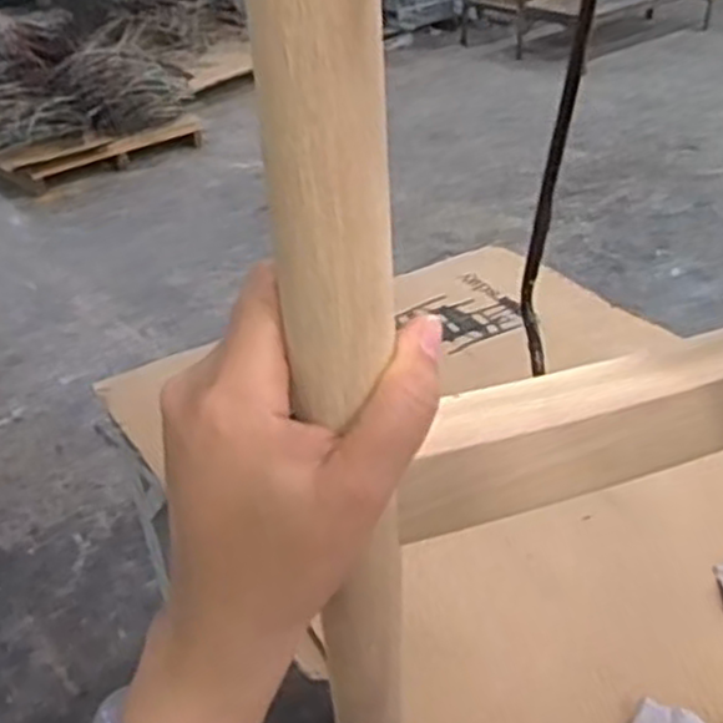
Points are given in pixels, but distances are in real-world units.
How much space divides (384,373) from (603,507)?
1.188 m

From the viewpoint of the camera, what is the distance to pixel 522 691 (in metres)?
1.116

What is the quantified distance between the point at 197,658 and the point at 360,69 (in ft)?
0.659

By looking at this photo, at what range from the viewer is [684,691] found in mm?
1098

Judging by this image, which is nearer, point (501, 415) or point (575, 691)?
point (501, 415)

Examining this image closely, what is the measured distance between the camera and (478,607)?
123.9cm

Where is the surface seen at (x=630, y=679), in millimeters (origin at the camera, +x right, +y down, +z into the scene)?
(342, 406, 1125)

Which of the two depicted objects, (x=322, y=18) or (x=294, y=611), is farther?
(x=294, y=611)

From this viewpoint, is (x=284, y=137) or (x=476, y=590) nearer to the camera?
(x=284, y=137)

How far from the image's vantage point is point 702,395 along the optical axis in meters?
0.388

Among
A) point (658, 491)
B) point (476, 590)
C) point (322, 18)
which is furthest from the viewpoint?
point (658, 491)

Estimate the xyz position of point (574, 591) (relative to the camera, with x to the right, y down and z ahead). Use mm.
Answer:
(304, 329, 1268)

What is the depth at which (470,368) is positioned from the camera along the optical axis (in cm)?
181.9

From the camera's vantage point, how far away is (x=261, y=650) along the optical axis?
0.306m

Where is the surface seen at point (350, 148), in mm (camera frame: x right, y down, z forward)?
(-3, -56, 240)

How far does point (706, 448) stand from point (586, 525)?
0.999 meters

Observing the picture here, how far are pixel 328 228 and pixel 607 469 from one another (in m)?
0.204

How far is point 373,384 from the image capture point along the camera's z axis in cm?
29.2

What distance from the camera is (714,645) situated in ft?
3.794

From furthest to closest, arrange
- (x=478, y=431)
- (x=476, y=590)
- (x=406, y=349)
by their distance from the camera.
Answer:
(x=476, y=590) > (x=478, y=431) > (x=406, y=349)

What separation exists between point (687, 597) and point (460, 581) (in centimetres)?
31.7

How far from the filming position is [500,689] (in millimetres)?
1115

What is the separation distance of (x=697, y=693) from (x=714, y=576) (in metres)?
0.204
